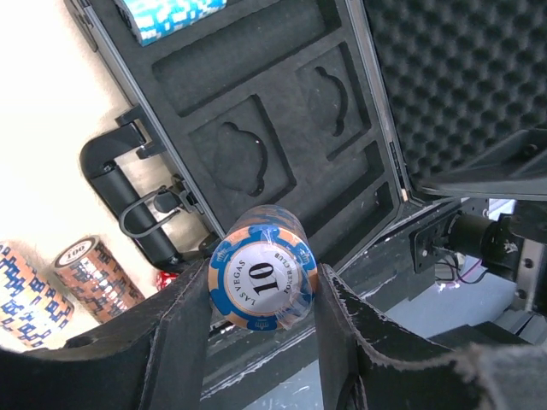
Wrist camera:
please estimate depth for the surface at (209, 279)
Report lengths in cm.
The surface at (209, 279) lies at roughly 12.5 cm from the camera.
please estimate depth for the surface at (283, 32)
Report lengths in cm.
The surface at (283, 32) lies at roughly 31.9 cm from the camera.
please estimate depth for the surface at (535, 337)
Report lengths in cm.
The surface at (535, 337) lies at roughly 66.8 cm from the camera.
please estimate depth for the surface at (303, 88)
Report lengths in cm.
The surface at (303, 88) lies at roughly 33.1 cm from the camera.
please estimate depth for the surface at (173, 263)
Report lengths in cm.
The surface at (173, 263) lies at roughly 32.4 cm from the camera.
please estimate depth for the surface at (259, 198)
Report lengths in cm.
The surface at (259, 198) lies at roughly 33.3 cm from the camera.
